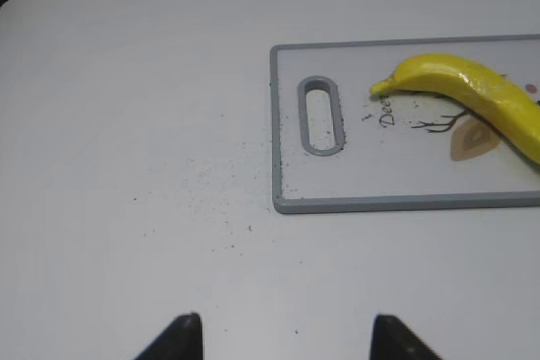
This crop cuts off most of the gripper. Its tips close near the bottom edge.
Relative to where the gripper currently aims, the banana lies sixteen centimetres right and four centimetres up.
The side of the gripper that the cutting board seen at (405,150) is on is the right.
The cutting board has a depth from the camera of forty-four centimetres.
